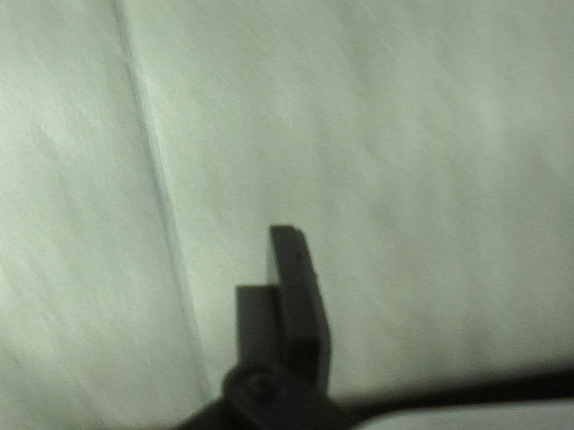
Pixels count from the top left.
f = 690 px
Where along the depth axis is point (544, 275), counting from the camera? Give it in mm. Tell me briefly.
I'd say 497 mm.
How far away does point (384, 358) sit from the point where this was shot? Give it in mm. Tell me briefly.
Approximately 505 mm.
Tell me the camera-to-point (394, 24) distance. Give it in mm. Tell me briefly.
Approximately 436 mm.
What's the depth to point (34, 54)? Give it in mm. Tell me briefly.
416 mm or so.
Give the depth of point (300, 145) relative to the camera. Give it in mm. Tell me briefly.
452 mm.
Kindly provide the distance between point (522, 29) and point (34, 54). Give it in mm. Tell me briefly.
Roughly 298 mm in a straight line.
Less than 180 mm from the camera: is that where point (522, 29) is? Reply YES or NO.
NO.
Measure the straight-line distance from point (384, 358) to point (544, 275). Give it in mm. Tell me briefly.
That's roughly 124 mm.
